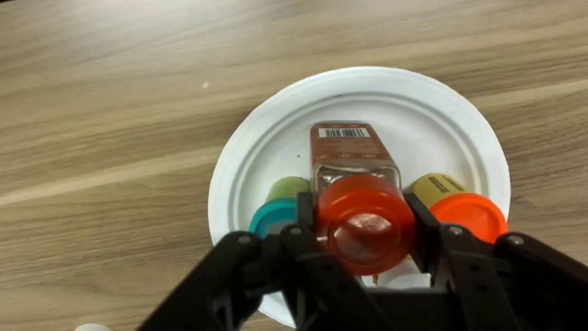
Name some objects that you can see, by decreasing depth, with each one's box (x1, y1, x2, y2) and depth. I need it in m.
- white paper plate: [208, 67, 510, 326]; 0.236 m
- container with orange lid: [411, 173, 507, 244]; 0.205 m
- container with teal lid: [249, 177, 310, 238]; 0.201 m
- container with orange lid: [310, 122, 415, 275]; 0.135 m

